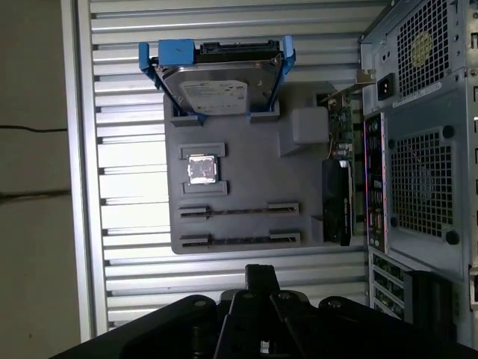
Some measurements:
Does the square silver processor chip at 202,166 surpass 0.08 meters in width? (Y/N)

N.

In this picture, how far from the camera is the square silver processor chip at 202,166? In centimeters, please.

35.9

